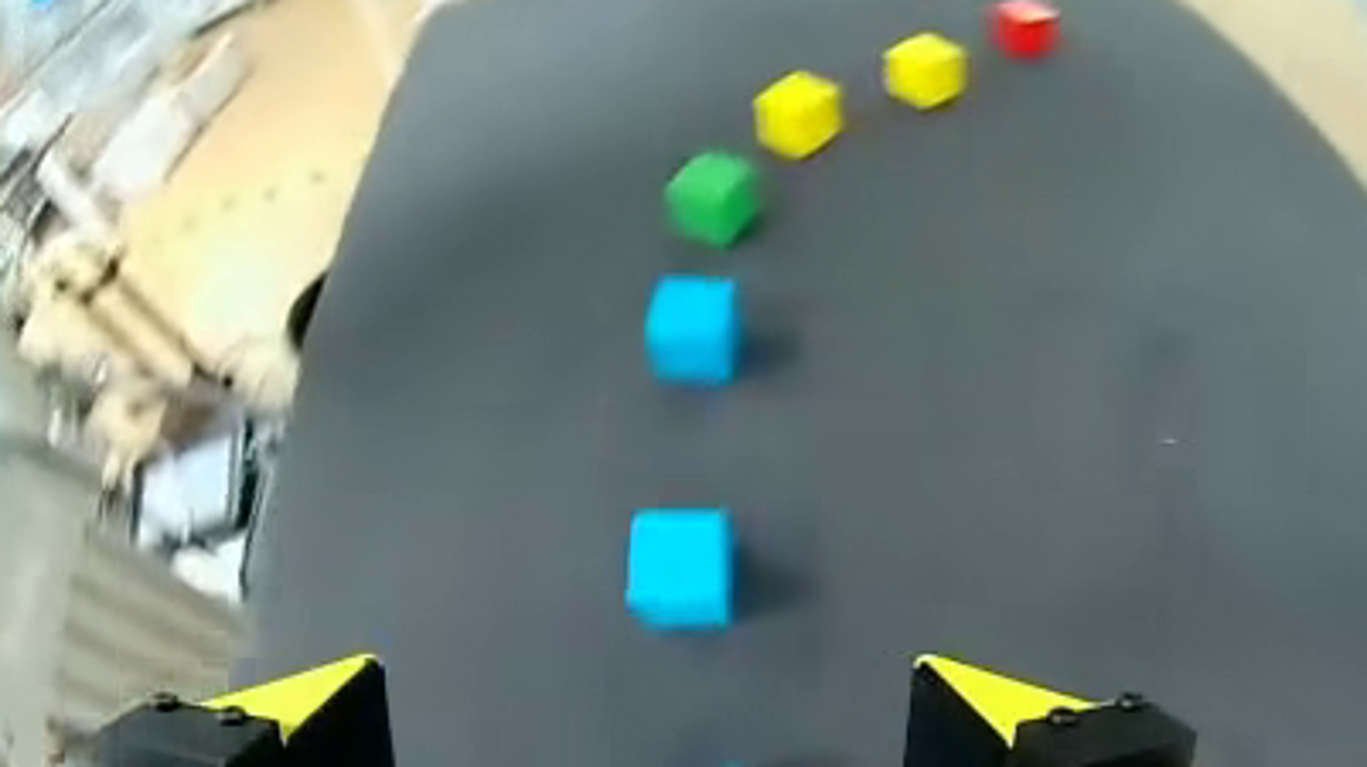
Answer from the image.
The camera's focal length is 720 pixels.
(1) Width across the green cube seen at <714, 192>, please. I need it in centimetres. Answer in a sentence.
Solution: The green cube seen at <714, 192> has a width of 4.6 cm.
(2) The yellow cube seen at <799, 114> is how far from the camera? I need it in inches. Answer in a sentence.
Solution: Relative to the camera, the yellow cube seen at <799, 114> sits at a depth of 13.7 in.
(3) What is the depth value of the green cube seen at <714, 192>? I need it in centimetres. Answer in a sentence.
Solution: In camera coordinates, the green cube seen at <714, 192> has a depth of 31.7 cm.
